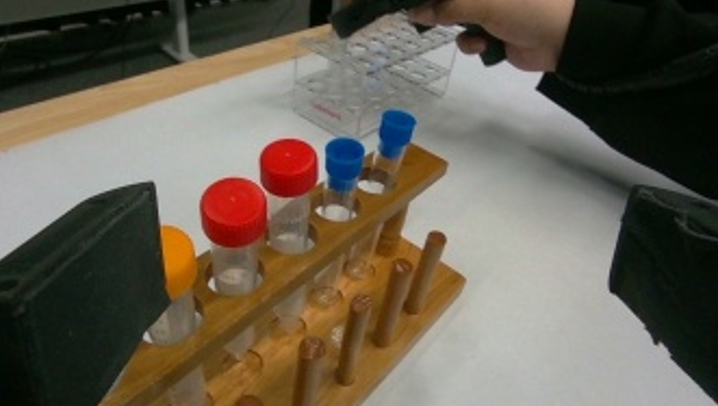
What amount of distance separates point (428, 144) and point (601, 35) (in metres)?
0.164

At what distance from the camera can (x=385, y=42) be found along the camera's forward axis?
438mm

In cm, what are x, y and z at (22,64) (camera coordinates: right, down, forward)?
(-126.7, -52.3, 170.1)

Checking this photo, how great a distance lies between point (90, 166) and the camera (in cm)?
35.4

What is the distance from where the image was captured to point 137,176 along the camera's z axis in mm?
352

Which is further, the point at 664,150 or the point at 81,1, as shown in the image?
the point at 81,1

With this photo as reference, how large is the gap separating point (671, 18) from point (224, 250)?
33.2cm

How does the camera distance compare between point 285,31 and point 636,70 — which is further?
point 285,31

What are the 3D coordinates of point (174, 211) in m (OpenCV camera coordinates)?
(-0.130, 0.006, 0.329)

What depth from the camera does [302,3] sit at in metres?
2.633

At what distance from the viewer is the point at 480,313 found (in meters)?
0.294

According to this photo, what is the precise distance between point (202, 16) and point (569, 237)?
2368mm

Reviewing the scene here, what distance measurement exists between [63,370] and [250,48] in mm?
599

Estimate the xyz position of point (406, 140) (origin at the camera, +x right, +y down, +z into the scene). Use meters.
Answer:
(0.022, -0.030, 0.221)

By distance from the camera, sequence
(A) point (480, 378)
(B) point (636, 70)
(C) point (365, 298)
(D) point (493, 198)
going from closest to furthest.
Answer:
(C) point (365, 298) < (A) point (480, 378) < (B) point (636, 70) < (D) point (493, 198)

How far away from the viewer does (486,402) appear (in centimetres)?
24.9

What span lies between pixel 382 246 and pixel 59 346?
24.3cm

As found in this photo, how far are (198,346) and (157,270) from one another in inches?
3.31

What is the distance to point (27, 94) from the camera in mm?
1546

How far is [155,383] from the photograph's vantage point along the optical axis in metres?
0.148

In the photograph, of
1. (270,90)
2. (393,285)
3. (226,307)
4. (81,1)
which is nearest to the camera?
(226,307)

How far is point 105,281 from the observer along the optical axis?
0.069m

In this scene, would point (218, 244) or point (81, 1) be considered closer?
point (218, 244)
